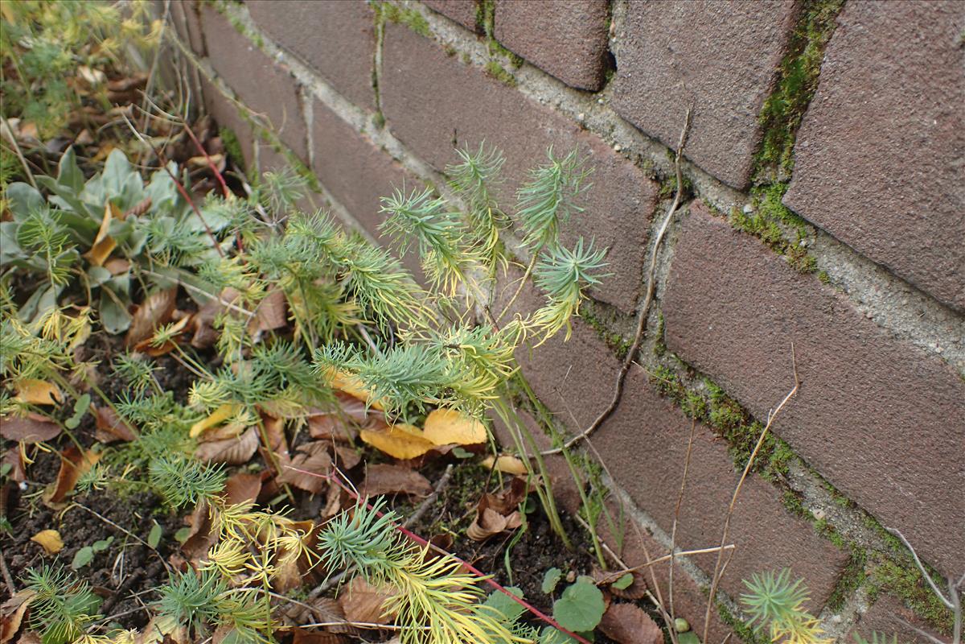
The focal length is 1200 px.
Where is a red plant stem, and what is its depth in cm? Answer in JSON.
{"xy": [207, 159], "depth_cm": 78.0}
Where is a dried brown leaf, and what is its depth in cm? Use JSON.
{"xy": [395, 480], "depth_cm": 69.8}
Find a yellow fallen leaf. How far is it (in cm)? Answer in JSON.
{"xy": [397, 440], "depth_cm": 71.0}
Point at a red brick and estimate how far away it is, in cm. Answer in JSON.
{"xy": [523, 140], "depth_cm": 61.3}
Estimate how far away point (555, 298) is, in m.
0.538
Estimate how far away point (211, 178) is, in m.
0.974
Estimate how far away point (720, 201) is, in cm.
53.1
